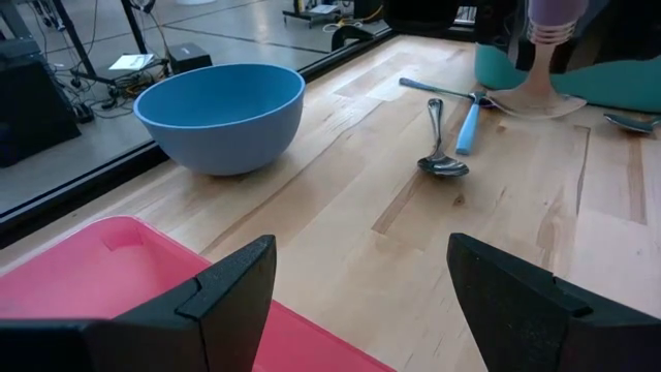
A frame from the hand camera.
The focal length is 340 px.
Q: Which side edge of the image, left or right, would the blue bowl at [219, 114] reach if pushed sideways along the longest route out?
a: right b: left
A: a
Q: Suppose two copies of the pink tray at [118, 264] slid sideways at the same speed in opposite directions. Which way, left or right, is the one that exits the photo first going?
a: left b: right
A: a
